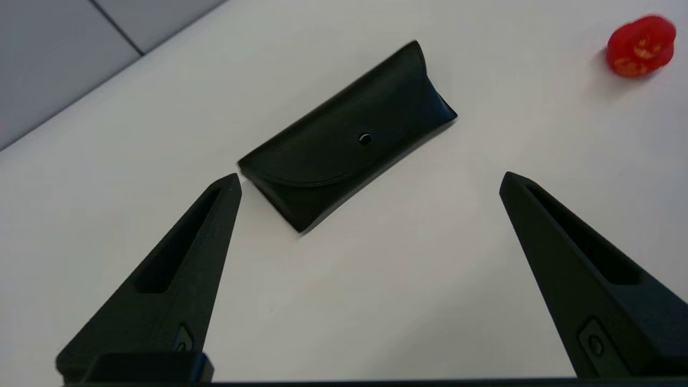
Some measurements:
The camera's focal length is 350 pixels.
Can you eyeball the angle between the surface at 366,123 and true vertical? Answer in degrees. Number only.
71
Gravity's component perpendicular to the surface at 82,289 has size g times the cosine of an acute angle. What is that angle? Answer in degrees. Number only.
0
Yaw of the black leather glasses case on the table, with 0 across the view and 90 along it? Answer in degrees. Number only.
37
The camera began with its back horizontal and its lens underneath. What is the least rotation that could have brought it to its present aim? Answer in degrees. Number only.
20
